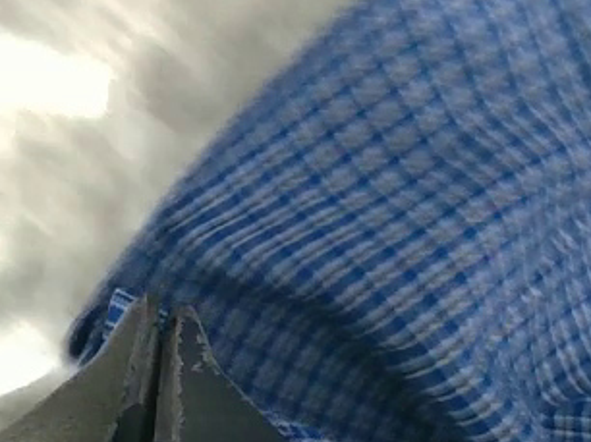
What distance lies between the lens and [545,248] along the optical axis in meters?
0.204

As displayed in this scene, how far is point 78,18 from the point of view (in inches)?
7.00

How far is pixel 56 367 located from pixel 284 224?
0.069 meters

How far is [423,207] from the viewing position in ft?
0.637

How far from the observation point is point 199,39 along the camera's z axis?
18.4 cm

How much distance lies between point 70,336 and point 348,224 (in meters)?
0.076

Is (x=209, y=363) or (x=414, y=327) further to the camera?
(x=414, y=327)

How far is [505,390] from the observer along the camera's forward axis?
0.662ft

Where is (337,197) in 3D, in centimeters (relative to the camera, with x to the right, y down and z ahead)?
(1.0, -0.6, 19.1)

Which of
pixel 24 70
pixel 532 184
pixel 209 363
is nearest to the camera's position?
pixel 209 363

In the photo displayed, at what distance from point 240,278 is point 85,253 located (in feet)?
0.130

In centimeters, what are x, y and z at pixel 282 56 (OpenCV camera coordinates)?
(-0.3, -4.0, 18.8)

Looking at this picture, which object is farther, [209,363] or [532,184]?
[532,184]

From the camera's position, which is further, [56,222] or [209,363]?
[56,222]

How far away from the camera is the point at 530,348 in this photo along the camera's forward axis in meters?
0.207

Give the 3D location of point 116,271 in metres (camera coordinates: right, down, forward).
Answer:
(-0.045, 0.013, 0.187)

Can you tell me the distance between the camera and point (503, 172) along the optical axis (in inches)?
7.77

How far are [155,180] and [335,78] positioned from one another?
51 mm

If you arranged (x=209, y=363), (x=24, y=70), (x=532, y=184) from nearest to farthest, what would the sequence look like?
(x=209, y=363) < (x=24, y=70) < (x=532, y=184)

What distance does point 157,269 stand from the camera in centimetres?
18.8

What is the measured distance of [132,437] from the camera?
81mm
